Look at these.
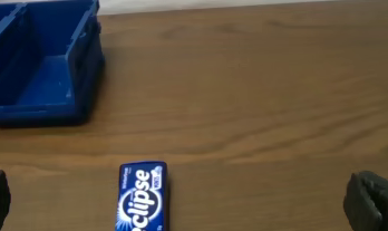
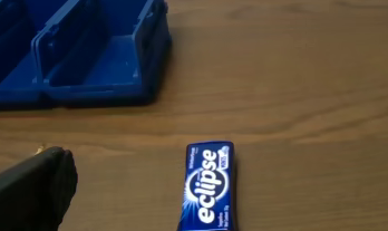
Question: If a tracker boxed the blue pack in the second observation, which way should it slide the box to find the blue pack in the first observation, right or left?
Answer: left

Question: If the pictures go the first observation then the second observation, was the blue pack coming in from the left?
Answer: yes

